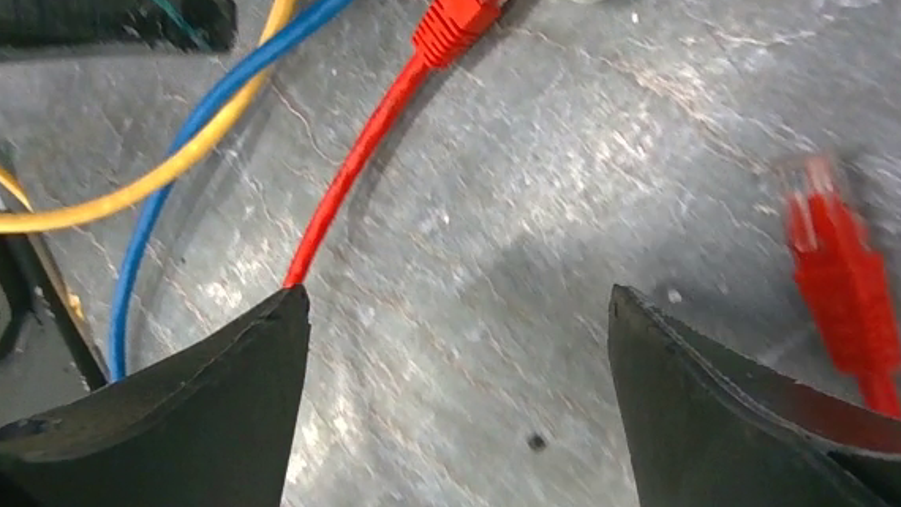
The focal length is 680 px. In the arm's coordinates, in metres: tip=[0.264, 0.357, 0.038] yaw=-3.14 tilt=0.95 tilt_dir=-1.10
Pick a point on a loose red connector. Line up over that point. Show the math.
Loose red connector: pixel (838, 275)
Spot straight below the gripper: (521, 282)
Offset right in the picture ≈ 0.072 m
Offset up in the picture ≈ 0.008 m
Picture right, in the arm's axes = (cos(yaw), sin(yaw)) = (cos(-3.14), sin(-3.14)) = (-1.000, -0.002)
Picture up, in the arm's axes = (-sin(yaw), cos(yaw)) = (0.002, -1.000)
Move = offset right × picture right + offset up × picture up = 0.072 × (-1.000, -0.002) + 0.008 × (0.002, -1.000) = (-0.072, -0.008) m
Goal = tip + move = (0.264, 0.357) + (-0.072, -0.008) = (0.192, 0.349) m
Length of the move = √((-0.072)² + (-0.008)²) = 0.072 m
Already lined up (within 0.02 m)? 0.072 ≥ 0.02, so no
